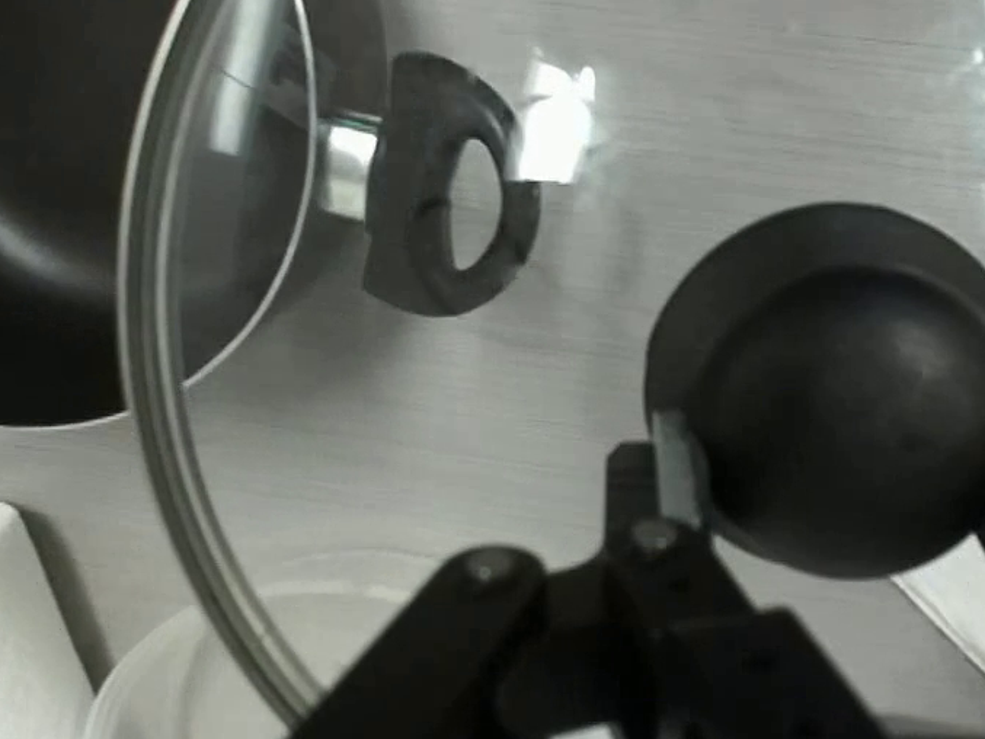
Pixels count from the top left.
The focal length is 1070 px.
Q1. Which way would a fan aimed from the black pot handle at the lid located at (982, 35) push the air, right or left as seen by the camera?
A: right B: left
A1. A

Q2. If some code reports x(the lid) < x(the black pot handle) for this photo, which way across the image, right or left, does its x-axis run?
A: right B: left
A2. B

